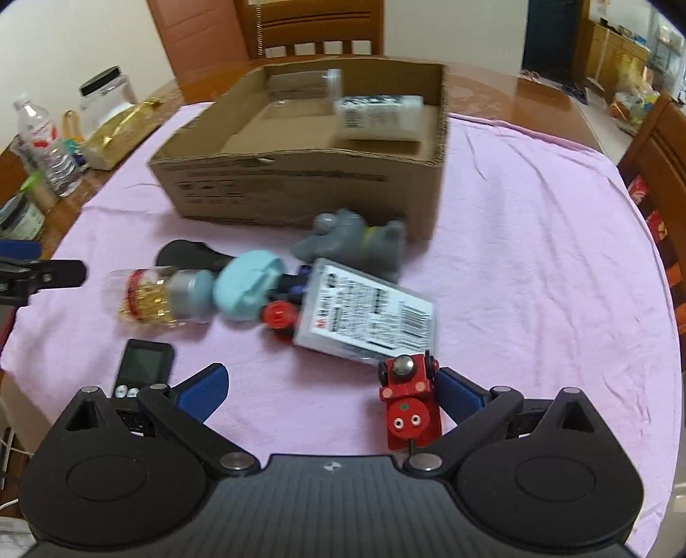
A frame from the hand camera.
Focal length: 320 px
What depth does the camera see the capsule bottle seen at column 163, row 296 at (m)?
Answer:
0.202 meters
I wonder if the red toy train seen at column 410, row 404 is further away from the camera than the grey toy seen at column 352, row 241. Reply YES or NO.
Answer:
NO
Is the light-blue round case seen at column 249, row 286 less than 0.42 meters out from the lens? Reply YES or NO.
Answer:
YES
